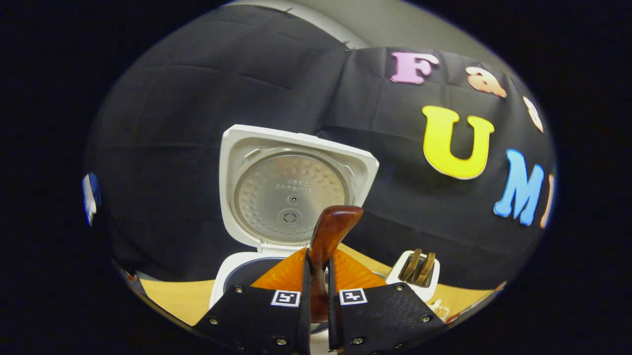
the spot at pixel <434, 119> z distance from camera	45.5 centimetres
farther of the spot at pixel <305, 254> and the spot at pixel <397, 227>	the spot at pixel <397, 227>
direct distance the spot at pixel <397, 227>–the spot at pixel <308, 176>	52.8 centimetres
distance from camera to the spot at pixel <308, 176>	21.0 centimetres
Euclidean the spot at pixel <305, 254>–the spot at pixel <272, 188>	11.6 centimetres
